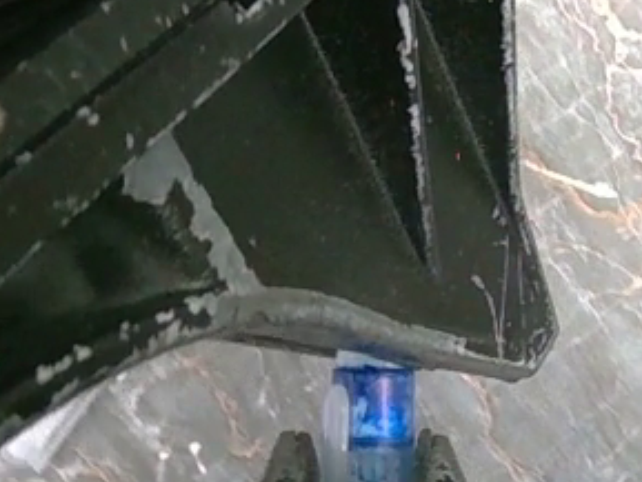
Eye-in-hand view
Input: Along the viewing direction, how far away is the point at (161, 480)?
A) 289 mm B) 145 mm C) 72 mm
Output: A
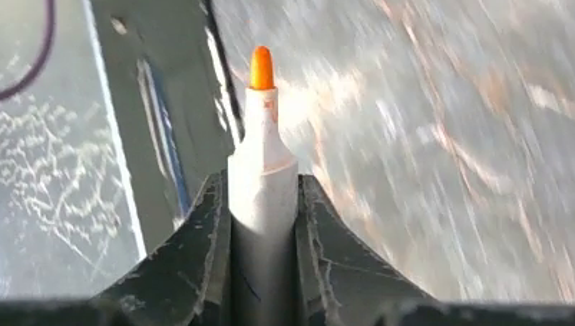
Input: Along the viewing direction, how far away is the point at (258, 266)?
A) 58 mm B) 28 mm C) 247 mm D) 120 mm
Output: D
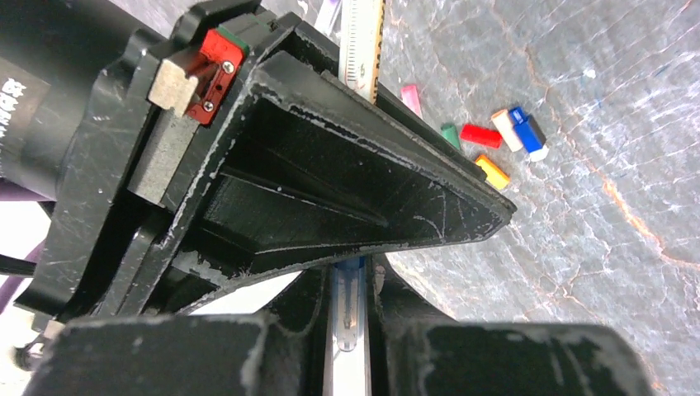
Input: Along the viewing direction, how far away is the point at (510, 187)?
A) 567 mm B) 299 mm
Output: B
